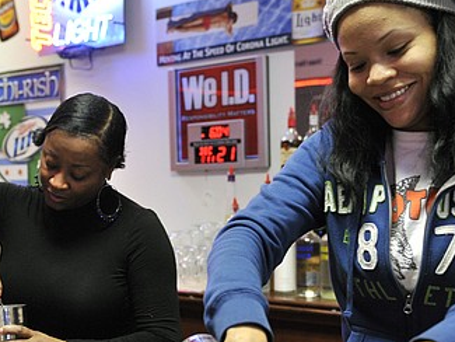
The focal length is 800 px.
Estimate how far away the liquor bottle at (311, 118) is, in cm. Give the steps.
Opposite edges: (315, 99), (310, 136)
Actual size ~ 17.3 cm
Size in the image = sqrt((315 - 310)**2 + (136 - 99)**2) = 37 px
Distance from the camera = focal length * actual size / size in the image = 800 * 17.3 / 37 = 374.1 cm
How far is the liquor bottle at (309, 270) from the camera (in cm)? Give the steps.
Opposite edges: (308, 233), (308, 299)
Actual size ~ 28.0 cm
Size in the image = 299 - 233 = 66 px
Distance from the camera = focal length * actual size / size in the image = 800 * 28.0 / 66 = 339.4 cm
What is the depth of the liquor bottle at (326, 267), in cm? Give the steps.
Opposite edges: (322, 235), (329, 301)
Actual size ~ 27.8 cm
Size in the image = sqrt((329 - 322)**2 + (301 - 235)**2) = 66 px
Distance from the camera = focal length * actual size / size in the image = 800 * 27.8 / 66 = 337.0 cm
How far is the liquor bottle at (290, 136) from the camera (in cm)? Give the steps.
Opposite edges: (295, 111), (280, 167)
Actual size ~ 25.9 cm
Size in the image = sqrt((295 - 280)**2 + (167 - 111)**2) = 58 px
Distance from the camera = focal length * actual size / size in the image = 800 * 25.9 / 58 = 357.2 cm
